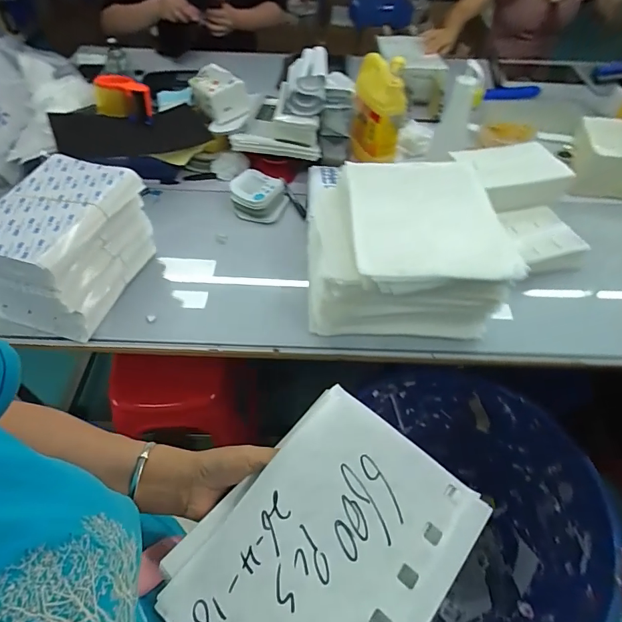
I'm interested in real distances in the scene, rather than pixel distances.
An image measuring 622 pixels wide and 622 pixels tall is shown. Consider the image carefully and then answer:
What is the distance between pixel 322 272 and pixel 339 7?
179.9 cm

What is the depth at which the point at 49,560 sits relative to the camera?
0.222m

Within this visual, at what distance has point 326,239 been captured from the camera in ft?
2.150

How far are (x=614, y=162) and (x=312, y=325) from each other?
0.761m

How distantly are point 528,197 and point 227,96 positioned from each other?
638mm

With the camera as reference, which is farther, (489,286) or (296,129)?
(296,129)

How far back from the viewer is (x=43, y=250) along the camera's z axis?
54.8 cm

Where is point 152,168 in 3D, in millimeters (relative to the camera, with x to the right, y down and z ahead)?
(-339, -304, 878)

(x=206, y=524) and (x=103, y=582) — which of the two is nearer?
(x=103, y=582)

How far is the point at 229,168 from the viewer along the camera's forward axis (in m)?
0.890

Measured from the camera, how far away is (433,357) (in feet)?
2.256

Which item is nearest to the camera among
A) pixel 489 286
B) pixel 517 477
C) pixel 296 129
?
pixel 489 286

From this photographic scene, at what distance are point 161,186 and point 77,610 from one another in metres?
0.825

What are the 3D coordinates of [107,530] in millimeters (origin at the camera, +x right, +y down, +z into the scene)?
(-129, 139, 260)

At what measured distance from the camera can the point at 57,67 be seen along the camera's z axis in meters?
0.883

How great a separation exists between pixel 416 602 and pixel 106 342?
22.46 inches

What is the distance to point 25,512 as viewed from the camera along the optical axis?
0.738 feet

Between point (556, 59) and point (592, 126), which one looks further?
point (556, 59)

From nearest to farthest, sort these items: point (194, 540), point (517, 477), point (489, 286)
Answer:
point (194, 540), point (489, 286), point (517, 477)

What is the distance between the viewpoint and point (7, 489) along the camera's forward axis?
0.226 m

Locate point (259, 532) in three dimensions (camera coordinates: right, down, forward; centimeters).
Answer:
(-4.4, 18.7, 34.9)

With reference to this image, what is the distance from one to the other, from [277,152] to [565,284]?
1261mm

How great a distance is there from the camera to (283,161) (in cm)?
88.2
